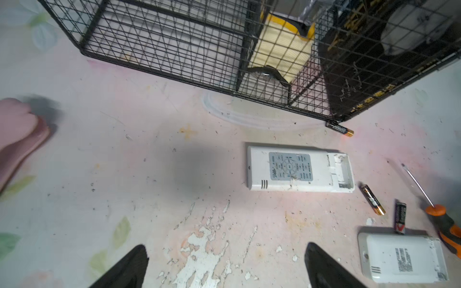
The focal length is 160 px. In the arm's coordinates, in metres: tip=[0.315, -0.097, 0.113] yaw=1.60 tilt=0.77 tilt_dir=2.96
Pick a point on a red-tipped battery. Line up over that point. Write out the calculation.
Red-tipped battery: at (401, 206)
Spot straight below the gripper: (205, 228)
Offset right in the image ≈ 0.293 m
Offset up in the image ≈ 0.022 m
Image right, in the arm's axes = (cos(yaw), sin(yaw)) = (cos(1.60), sin(1.60)) = (-0.029, 1.000)
Image up, in the arm's axes = (-sin(yaw), cos(yaw)) = (-1.000, -0.029)
Move = offset right · image right + offset up · image up = 0.293 · (-0.029, 1.000) + 0.022 · (-1.000, -0.029) = (-0.030, 0.292) m
New position = tip + move = (0.315, -0.097) + (-0.030, 0.292) = (0.285, 0.195) m
Distance to move = √((-0.030)² + 0.292²) = 0.294 m
Lined up before moving (within 0.02 m)? 0.294 ≥ 0.02, so no
